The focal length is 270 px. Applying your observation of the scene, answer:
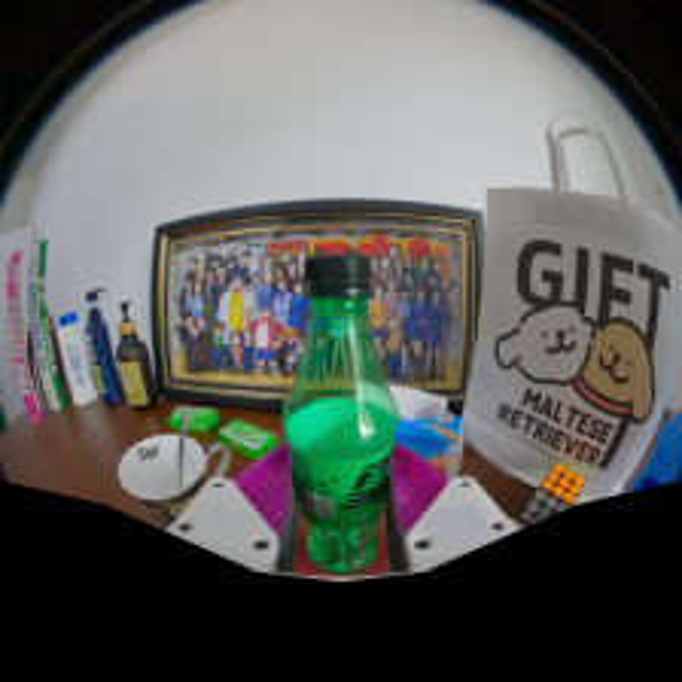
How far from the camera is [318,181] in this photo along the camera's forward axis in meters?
0.43

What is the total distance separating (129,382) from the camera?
37.2cm

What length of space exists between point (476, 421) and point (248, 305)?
39.9 centimetres

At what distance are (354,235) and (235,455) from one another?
384 mm

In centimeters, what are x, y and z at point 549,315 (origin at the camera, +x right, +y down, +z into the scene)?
(22.6, -2.7, 22.2)

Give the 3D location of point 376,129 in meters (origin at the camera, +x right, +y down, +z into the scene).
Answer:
(0.068, -0.416, 0.398)

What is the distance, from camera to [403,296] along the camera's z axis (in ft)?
1.38

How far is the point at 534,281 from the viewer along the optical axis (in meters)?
0.23

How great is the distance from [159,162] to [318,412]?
2.331ft

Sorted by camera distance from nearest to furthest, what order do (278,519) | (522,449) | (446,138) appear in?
(278,519)
(522,449)
(446,138)

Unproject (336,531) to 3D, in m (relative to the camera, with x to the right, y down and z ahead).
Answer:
(-0.003, 0.104, 0.117)

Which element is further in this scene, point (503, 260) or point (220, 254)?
point (220, 254)

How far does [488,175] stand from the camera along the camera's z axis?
1.336ft

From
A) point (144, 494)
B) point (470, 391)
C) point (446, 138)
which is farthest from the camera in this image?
point (446, 138)

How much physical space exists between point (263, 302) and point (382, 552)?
393mm

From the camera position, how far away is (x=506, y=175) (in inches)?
15.81

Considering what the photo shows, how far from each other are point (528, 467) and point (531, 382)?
0.370 ft

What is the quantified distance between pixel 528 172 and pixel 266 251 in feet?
1.98

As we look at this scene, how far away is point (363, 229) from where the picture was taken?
1.353ft

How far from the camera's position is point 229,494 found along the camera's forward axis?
0.09 m

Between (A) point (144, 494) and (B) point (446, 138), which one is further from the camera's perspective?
(B) point (446, 138)

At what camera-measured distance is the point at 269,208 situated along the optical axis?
388mm

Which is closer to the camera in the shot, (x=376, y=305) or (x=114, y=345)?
(x=376, y=305)
